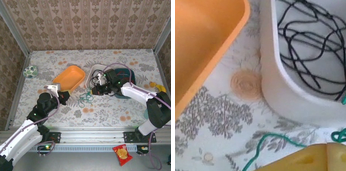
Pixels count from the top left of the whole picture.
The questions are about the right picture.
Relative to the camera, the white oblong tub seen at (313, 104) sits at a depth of 28 cm.
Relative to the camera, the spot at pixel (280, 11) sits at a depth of 43 cm.
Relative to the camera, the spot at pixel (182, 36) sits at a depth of 34 cm.
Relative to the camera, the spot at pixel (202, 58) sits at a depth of 33 cm.
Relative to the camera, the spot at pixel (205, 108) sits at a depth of 30 cm.
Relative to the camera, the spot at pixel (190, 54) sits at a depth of 33 cm.
